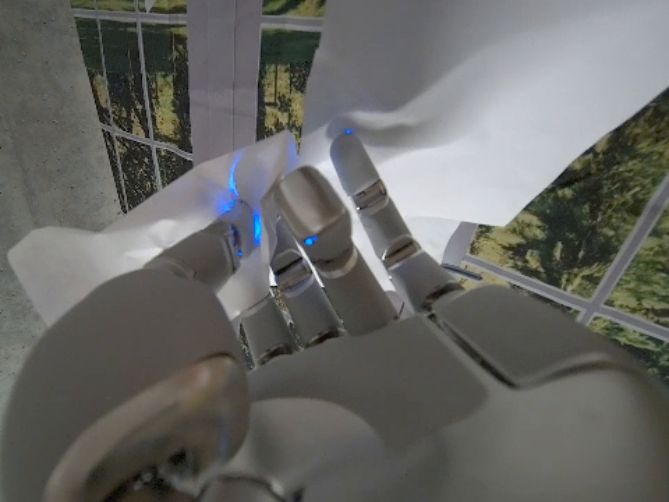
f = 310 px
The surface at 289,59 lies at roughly 41.8 cm from the camera.
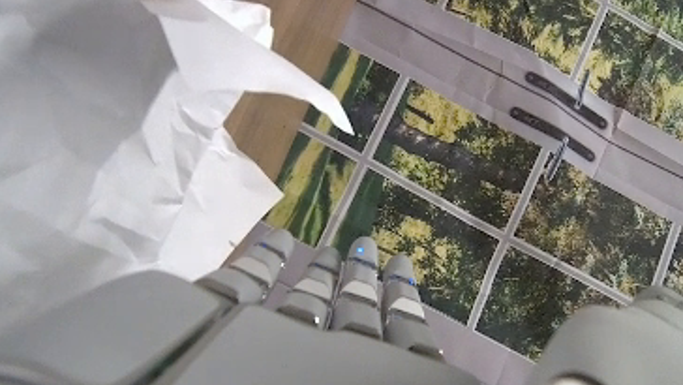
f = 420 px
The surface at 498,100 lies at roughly 52.1 cm from the camera.
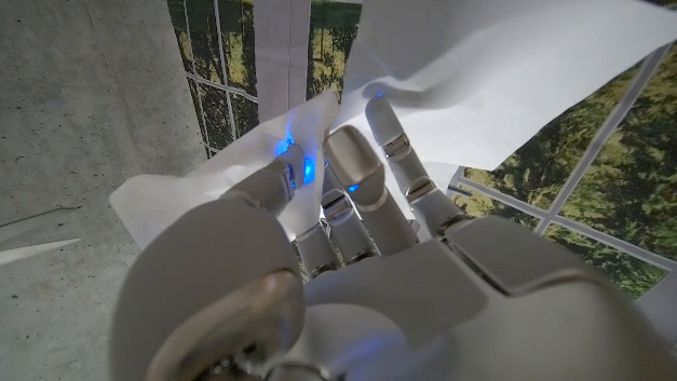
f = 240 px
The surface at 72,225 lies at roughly 64.9 cm from the camera.
